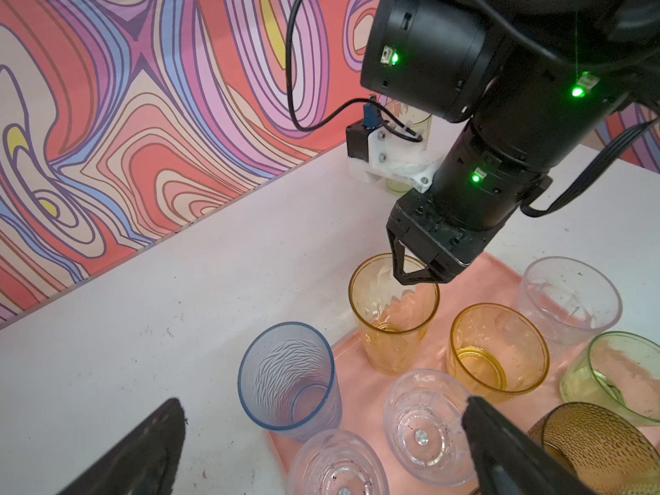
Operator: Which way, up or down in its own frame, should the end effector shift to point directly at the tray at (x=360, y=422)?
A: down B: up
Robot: A
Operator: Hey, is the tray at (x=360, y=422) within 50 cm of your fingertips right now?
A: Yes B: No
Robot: A
